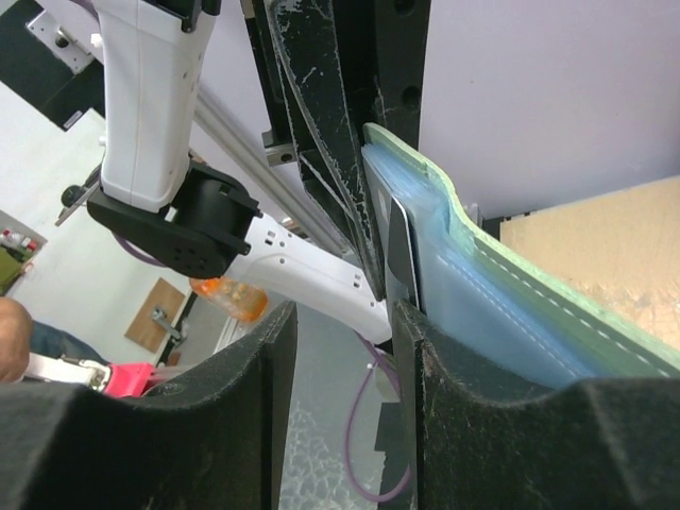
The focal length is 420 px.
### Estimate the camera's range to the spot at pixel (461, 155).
646 mm

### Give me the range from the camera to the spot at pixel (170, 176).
343 mm

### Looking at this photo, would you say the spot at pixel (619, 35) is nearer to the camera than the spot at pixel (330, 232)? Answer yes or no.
yes

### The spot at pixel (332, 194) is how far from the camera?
195 mm

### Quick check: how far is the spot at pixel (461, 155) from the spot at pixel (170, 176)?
453 mm

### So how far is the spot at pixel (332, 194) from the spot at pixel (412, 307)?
84 mm

